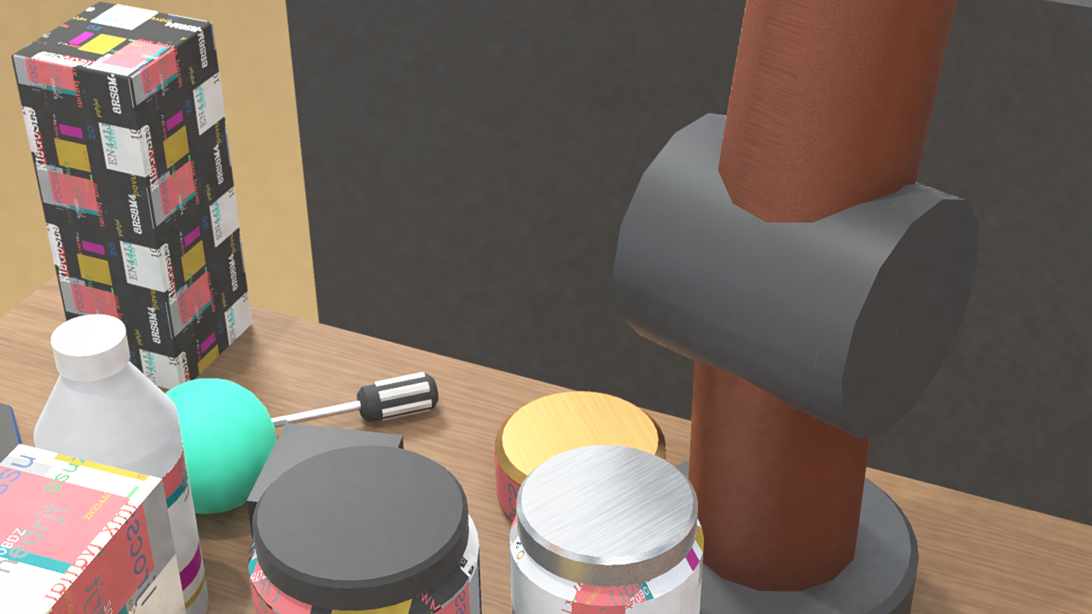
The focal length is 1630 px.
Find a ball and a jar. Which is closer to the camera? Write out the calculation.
Ball: at (222, 441), depth ≈ 77.7 cm
Jar: at (606, 536), depth ≈ 61.7 cm
Compare the depths: 61.7 < 77.7
Closer to the camera: jar
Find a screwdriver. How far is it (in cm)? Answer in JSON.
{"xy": [380, 401], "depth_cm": 86.5}
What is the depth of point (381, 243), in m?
1.276
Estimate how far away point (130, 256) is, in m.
0.858
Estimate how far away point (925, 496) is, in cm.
82.2
